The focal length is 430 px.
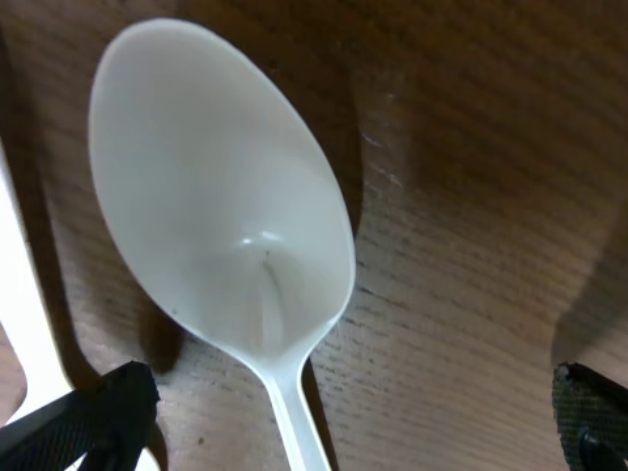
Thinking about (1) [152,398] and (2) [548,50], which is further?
(1) [152,398]

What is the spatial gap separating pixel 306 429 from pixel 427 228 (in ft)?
0.198

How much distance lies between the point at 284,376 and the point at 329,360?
12 mm

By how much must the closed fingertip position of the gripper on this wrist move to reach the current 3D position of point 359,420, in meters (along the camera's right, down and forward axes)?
(0.005, 0.014, 0.015)

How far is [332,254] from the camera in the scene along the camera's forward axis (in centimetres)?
7.9

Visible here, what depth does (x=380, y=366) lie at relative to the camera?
0.099 meters

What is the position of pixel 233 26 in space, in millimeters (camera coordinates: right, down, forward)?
(-12, -31, 64)

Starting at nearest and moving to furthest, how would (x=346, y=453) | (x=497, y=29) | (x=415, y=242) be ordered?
(x=497, y=29) → (x=415, y=242) → (x=346, y=453)

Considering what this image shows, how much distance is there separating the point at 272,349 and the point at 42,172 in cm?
5.3

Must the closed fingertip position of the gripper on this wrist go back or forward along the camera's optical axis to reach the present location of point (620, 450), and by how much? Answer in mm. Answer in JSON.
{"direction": "back", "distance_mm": 27}

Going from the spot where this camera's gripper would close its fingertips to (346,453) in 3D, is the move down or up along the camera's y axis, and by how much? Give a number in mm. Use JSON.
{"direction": "down", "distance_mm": 27}

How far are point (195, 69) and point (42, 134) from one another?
2.9 centimetres

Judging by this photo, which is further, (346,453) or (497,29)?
(346,453)

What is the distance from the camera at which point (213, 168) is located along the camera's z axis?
76 mm

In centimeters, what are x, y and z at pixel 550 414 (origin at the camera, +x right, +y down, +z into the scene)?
(6.2, 4.7, 10.6)

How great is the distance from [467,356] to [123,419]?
75mm

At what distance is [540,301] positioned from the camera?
0.087m

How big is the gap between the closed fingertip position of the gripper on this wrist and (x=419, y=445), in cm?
3.8

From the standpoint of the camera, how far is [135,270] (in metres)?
0.084

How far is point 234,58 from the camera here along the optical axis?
6.5 centimetres

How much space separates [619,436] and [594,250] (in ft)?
0.111

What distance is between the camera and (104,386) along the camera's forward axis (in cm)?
8.3

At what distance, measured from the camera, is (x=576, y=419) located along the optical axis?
0.082 meters

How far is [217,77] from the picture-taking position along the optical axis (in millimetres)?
67

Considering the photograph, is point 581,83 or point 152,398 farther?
point 152,398

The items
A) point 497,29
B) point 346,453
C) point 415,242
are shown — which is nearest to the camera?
point 497,29

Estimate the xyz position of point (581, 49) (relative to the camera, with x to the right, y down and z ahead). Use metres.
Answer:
(0.041, -0.029, 0.062)
